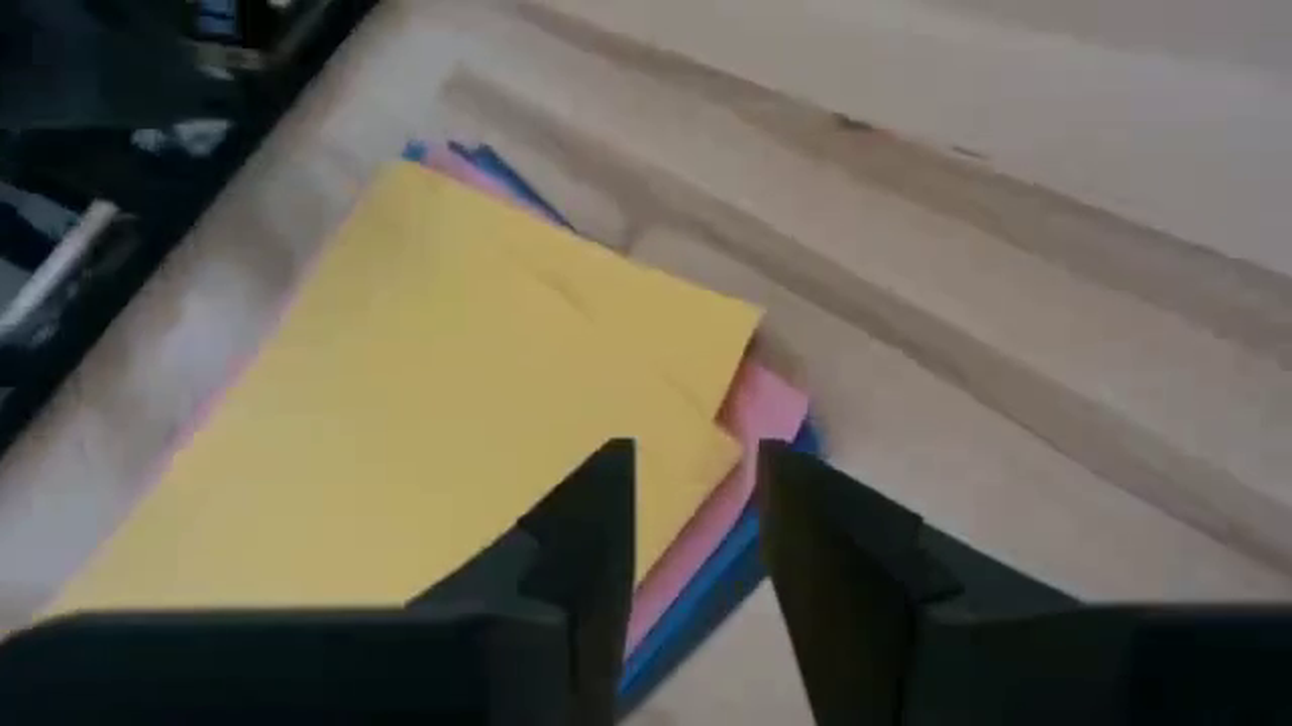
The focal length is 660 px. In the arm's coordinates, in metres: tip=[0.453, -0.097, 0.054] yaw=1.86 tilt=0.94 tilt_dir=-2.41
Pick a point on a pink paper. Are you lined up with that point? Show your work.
Pink paper: at (764, 412)
Going straight down, the gripper lands at: (820, 541)
Offset right in the picture ~ -0.011 m
Offset up in the picture ~ 0.036 m
Picture right, in the arm's axes = (cos(yaw), sin(yaw)) = (cos(1.86), sin(1.86)) = (-0.285, 0.958)
Picture up, in the arm's axes = (-sin(yaw), cos(yaw)) = (-0.958, -0.285)
Move = offset right * picture right + offset up * picture up = -0.011 * (-0.285, 0.958) + 0.036 * (-0.958, -0.285) = (-0.031, -0.021) m
Target = tip + move = (0.453, -0.097) + (-0.031, -0.021) = (0.422, -0.118) m
Length of the move = sqrt((-0.031)**2 + (-0.021)**2) = 0.037 m
Lined up (within 0.02 m)? 0.037 >= 0.02, so no
